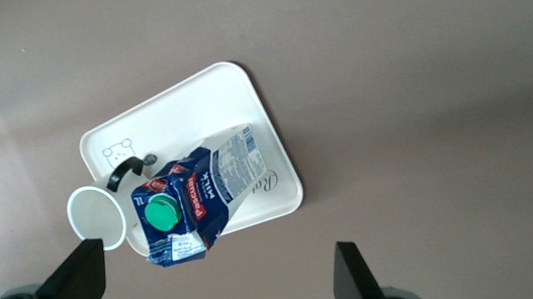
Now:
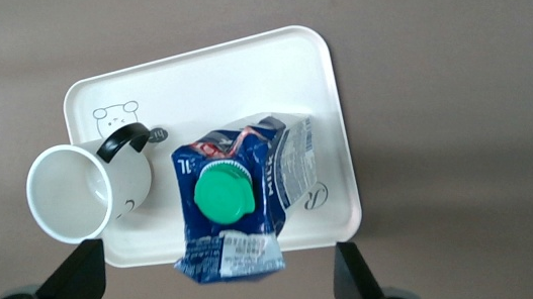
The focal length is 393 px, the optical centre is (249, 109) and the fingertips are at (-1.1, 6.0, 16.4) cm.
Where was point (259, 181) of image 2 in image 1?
[180, 203]
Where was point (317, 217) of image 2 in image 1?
[274, 195]
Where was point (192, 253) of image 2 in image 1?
[154, 251]
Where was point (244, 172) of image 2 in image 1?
[170, 199]
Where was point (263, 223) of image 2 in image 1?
[186, 227]
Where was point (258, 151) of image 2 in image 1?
[175, 184]
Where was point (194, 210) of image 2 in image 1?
[149, 226]
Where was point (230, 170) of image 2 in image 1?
[160, 200]
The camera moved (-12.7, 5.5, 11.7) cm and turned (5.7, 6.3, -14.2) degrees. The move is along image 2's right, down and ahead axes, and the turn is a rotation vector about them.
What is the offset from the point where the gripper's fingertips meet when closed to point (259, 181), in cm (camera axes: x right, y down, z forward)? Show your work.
Same point in image 1: (180, 203)
Lens distortion: small
Corrected for the turn = (180, 203) rotated by (-5.7, -6.3, 14.2) degrees = (105, 222)
Parallax in x = 105 - 259 = -154 px
Pixels from centre = 105 - 249 = -144 px
Depth = (focal length * move right - pixels from centre * move ahead) / parallax = (393 * (-12.7) - (-144) * 11.7) / (-154) = (-4991.1 - (-1684.8)) / (-154) = -3306.3 / (-154) = 21.5 cm
Right of the camera = (x - centre x) * depth / focal length = (259 - 249) * 21.5 / 393 = 0.5 cm
Down from the camera = (y - centre y) * depth / focal length = (181 - 109) * 21.5 / 393 = 3.9 cm
From the fingertips = (right, down, depth) - fingertips = (0.5, 3.9, 21.5) - (-1.1, 6.0, 16.4) = (1.6, -2.1, 5.1) cm
Would the fingertips close on that exact spot? no
